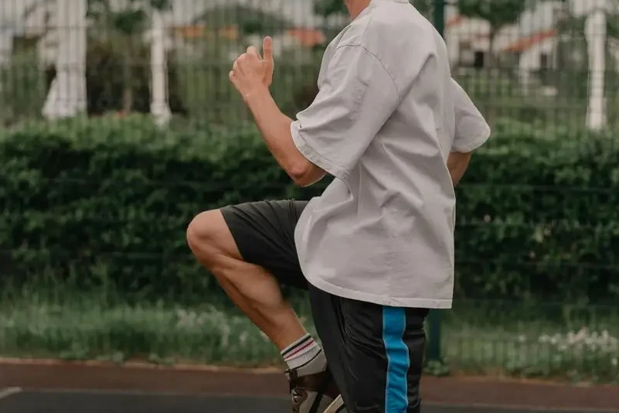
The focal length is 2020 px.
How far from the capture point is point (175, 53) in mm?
10097

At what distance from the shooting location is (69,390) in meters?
9.12

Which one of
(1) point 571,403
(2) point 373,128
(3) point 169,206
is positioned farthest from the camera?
(3) point 169,206

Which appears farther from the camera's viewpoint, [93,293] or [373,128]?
[93,293]

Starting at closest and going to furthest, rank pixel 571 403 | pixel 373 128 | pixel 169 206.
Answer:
pixel 373 128, pixel 571 403, pixel 169 206

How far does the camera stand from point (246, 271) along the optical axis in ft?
20.0

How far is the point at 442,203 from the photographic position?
526cm

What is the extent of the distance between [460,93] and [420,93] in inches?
22.8

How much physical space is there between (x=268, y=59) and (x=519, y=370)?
479 cm

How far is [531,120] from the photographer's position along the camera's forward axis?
971cm

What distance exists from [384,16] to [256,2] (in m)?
4.92

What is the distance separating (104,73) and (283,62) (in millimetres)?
1036

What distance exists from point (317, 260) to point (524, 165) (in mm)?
4761

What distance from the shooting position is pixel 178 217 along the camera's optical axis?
10566 mm

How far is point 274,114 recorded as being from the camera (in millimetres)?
5098

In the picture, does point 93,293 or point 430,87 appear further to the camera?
point 93,293

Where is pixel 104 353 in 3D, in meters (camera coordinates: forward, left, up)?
(10.28, 1.04, -0.75)

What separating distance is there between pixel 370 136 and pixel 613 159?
509 cm

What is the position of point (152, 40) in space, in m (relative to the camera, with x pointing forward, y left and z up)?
(10.28, 0.80, 0.85)

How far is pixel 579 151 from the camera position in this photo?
991 cm

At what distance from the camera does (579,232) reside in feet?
32.5

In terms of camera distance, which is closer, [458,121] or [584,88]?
[458,121]

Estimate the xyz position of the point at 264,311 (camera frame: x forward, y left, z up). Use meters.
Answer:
(6.12, 0.14, -0.32)
